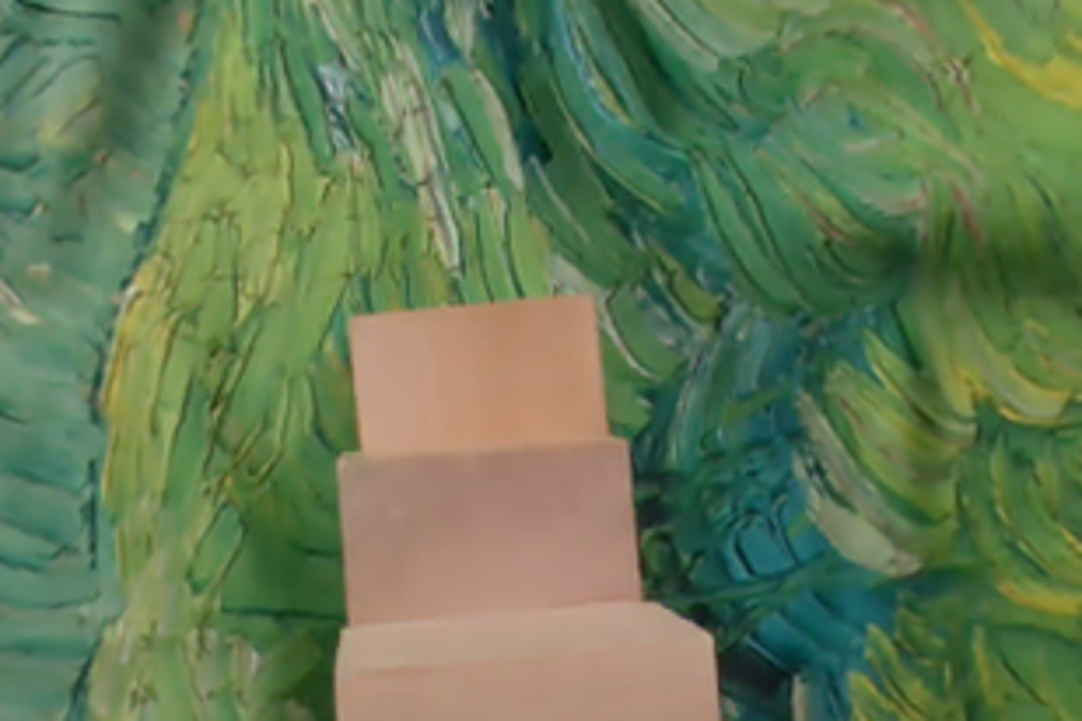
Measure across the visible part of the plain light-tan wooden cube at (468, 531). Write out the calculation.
True span: about 5.5 cm
Endpoints: (346, 540), (635, 521)
Span in pixels = sqrt((635 - 346)^2 + (540 - 521)^2) = 290 px
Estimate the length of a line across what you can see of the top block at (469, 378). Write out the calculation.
True span: about 5.6 cm
Endpoints: (354, 389), (598, 367)
Span in pixels = sqrt((598 - 354)^2 + (389 - 367)^2) = 245 px
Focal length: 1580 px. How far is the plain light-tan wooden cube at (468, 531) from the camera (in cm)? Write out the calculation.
Depth = focal length * true span / span in pixels = 1580 * 5.5 / 290 = 30.0 cm
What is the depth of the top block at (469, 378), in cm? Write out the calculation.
Depth = focal length * true span / span in pixels = 1580 * 5.6 / 245 = 36.1 cm
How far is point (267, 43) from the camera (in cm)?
41.8
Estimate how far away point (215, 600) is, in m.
0.407
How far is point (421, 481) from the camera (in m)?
0.302
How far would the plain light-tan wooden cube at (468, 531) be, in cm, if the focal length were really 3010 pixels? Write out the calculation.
Depth = focal length * true span / span in pixels = 3010 * 5.5 / 290 = 57.1 cm
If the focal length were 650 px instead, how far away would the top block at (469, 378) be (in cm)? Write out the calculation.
Depth = focal length * true span / span in pixels = 650 * 5.6 / 245 = 14.9 cm
